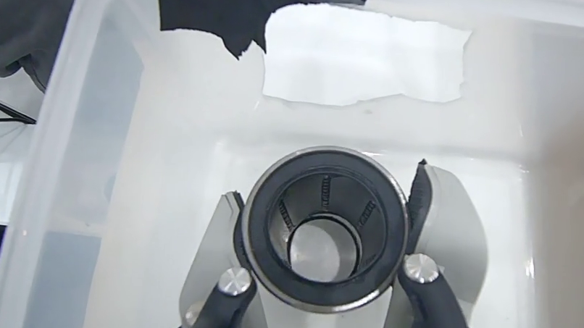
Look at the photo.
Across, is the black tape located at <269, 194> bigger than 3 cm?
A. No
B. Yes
B

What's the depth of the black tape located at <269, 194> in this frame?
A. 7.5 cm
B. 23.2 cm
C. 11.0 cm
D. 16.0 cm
C

